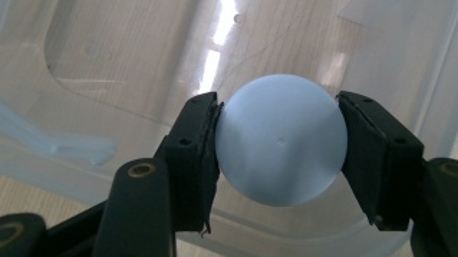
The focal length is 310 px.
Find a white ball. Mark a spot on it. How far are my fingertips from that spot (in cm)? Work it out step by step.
Where the fingertips would meet: at (272, 119), depth: about 11.4 cm
White ball: at (280, 129), depth: about 8.9 cm
Forward = object depth - fingertip depth = 8.9 - 11.4 = -2.5 cm
Right of the fingertips: about 0.0 cm
Down from the fingertips: about 0.1 cm
Straight-line distance = sqrt(forward^2 + right^2 + down^2) = sqrt((-2.5)^2 + 0.0^2 + 0.1^2) = 2.5 cm
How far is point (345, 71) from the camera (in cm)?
17.8
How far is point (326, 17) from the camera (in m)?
0.178
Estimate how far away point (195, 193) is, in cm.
7.5
